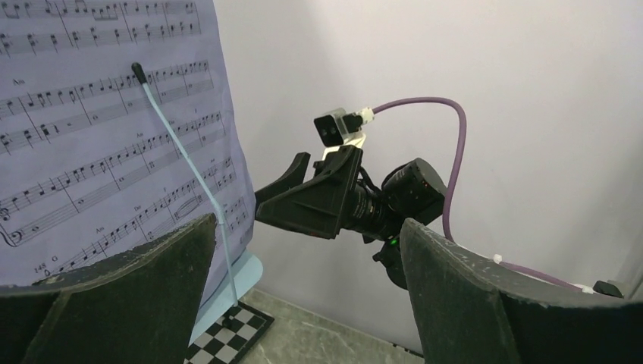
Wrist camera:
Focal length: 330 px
(1) Checking: how far is point (x=320, y=168) from my camera right now? Reply in plain English.
Solution: Depth: 414 millimeters.
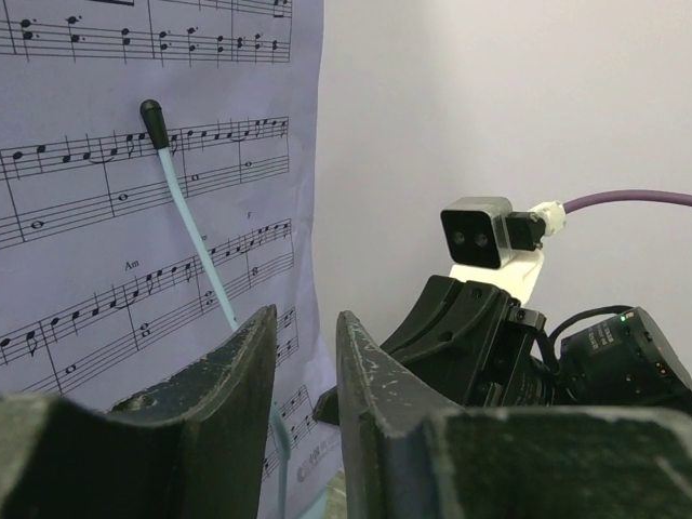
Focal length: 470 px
(2) Checking: how far is point (x=467, y=381) from my camera right now? Reply in plain English.
Solution: Depth: 254 millimeters.
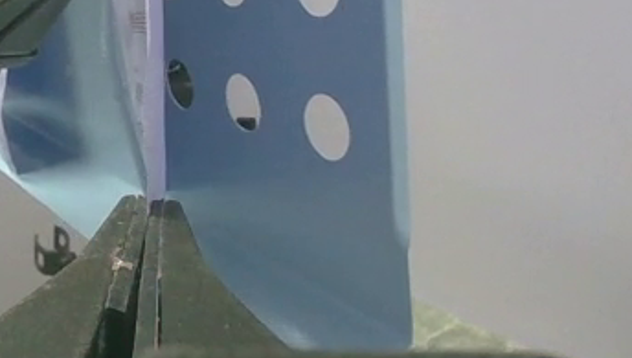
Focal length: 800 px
(3) Checking: how far is point (x=179, y=325) from my camera right now? Reply in plain English.
Solution: Depth: 84 millimeters.
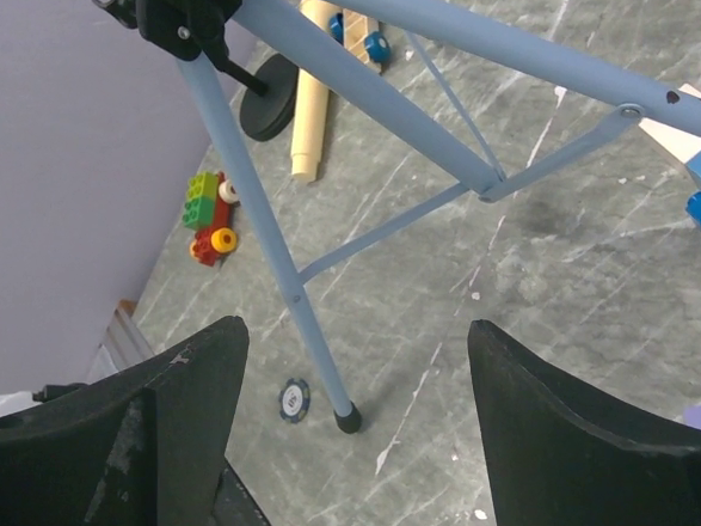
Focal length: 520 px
(4) Checking: how far is point (x=456, y=117) from my camera right now? Reply in plain English.
Solution: Depth: 429 millimeters.
